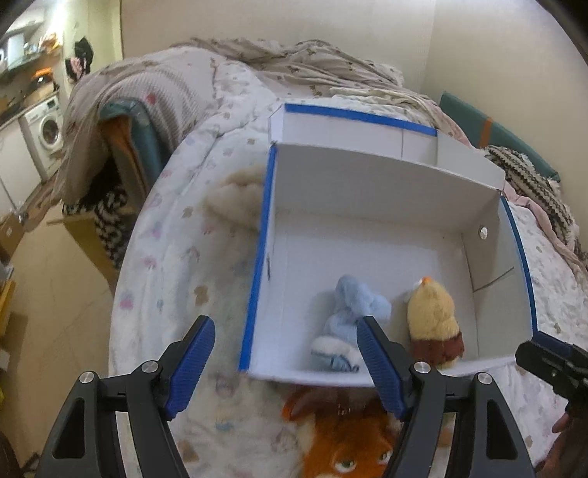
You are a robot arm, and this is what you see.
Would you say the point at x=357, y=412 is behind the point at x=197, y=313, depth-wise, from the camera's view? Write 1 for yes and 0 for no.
0
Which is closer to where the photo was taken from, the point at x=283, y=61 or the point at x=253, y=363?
the point at x=253, y=363
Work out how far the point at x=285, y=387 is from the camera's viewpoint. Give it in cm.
22.2 centimetres
